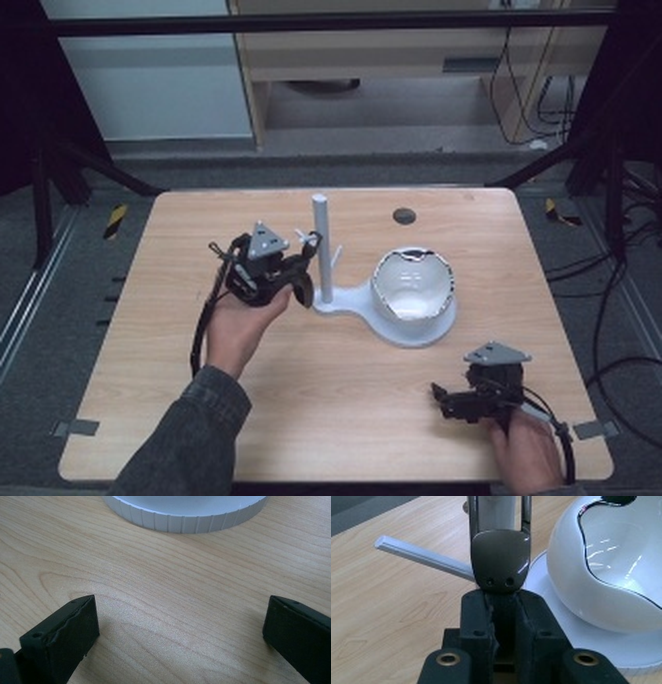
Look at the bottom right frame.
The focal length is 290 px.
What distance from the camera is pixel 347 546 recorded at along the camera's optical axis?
0.37 m

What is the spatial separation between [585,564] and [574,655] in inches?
6.10

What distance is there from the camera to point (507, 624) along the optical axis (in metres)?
0.11

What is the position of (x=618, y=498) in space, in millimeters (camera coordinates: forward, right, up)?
(239, 96, 72)

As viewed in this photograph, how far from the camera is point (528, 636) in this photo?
8.5 cm

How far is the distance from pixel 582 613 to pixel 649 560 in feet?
0.33

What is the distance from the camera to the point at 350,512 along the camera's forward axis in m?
1.44

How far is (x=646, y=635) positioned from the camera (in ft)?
0.90

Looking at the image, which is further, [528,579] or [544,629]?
[528,579]

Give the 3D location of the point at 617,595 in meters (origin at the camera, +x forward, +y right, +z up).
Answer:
(0.216, 0.086, -0.004)

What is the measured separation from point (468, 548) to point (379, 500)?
135.5 cm

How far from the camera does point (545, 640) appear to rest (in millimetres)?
79

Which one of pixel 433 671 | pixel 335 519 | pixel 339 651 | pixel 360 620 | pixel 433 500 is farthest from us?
pixel 335 519

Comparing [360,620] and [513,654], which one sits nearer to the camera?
[513,654]

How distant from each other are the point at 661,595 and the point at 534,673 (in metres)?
0.25

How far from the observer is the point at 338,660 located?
26.3 cm

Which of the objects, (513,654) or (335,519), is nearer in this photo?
(513,654)

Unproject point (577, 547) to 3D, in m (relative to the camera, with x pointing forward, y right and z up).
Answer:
(0.225, 0.061, 0.032)

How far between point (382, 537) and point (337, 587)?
0.791 feet

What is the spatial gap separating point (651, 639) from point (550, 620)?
0.22 metres

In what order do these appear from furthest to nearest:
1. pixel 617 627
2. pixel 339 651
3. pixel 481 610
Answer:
1. pixel 339 651
2. pixel 617 627
3. pixel 481 610

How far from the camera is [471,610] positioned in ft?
0.31

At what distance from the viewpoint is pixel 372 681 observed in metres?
0.25
